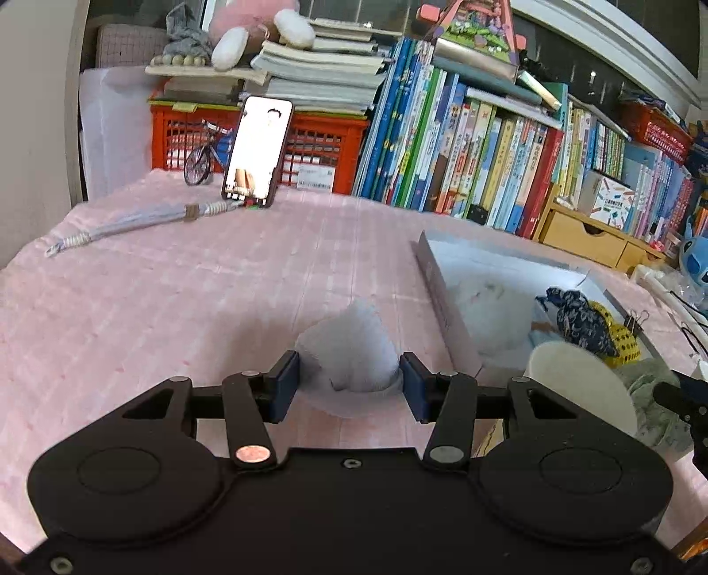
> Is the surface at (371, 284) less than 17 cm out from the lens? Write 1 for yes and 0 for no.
0
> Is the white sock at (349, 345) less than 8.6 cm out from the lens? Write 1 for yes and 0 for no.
0
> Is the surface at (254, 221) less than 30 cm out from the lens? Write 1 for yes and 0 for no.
0
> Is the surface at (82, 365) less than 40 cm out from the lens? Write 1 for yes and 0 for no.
1
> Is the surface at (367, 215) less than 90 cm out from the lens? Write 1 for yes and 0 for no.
1
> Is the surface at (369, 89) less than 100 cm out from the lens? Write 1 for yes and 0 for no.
1
